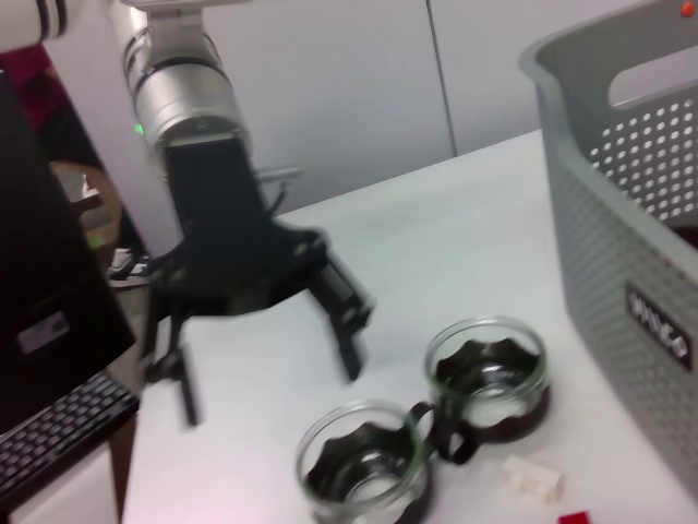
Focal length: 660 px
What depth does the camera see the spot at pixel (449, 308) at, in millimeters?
525 mm.
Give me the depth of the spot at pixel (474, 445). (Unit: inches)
15.9 in.
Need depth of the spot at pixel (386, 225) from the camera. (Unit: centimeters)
65.9 cm.
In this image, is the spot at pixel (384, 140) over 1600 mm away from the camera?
Nope.
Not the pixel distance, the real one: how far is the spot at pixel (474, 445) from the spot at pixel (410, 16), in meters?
0.480 m.
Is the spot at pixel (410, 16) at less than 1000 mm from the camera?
Yep.
